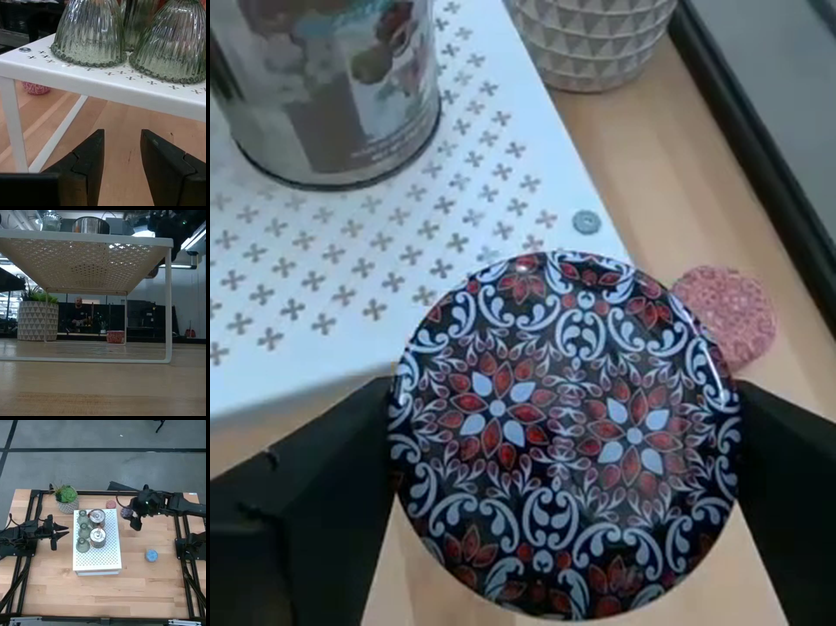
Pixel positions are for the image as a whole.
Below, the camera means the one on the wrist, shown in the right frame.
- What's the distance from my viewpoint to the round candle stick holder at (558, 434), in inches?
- The depth is 3.5 in.
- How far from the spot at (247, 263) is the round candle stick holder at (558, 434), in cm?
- About 13.5 cm.
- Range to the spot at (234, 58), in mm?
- Roughly 147 mm.
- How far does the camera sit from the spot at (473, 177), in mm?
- 201 mm or so.
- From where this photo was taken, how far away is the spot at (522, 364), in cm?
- That's 9.2 cm.
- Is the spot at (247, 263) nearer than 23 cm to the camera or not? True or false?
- true
